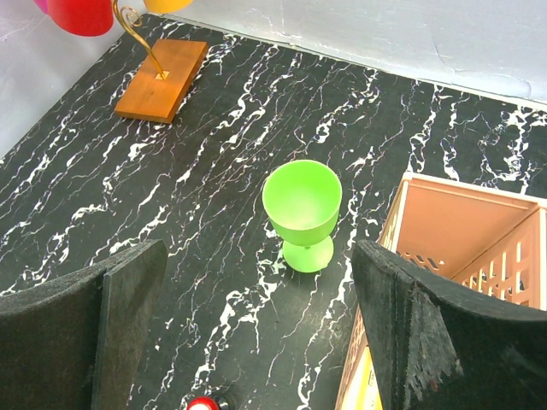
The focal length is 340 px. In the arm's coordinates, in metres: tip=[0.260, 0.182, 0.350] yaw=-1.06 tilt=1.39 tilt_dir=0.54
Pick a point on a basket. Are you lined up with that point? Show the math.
Basket: at (475, 235)
Where the gripper would land if it went straight down: (305, 343)
Error right in the image ≈ 0.148 m
Error up in the image ≈ 0.048 m
Image right, in the arm's axes = (cos(yaw), sin(yaw)) = (cos(-1.06), sin(-1.06)) = (0.489, -0.872)
Image up, in the arm's axes = (-sin(yaw), cos(yaw)) = (0.872, 0.489)
Move = error right · image right + error up · image up = 0.148 · (0.489, -0.872) + 0.048 · (0.872, 0.489) = (0.114, -0.106) m
Target = tip + move = (0.260, 0.182) + (0.114, -0.106) = (0.374, 0.076) m
Length of the move = √(0.114² + (-0.106)²) = 0.156 m
Lined up (within 0.02 m)? 0.156 ≥ 0.02, so no
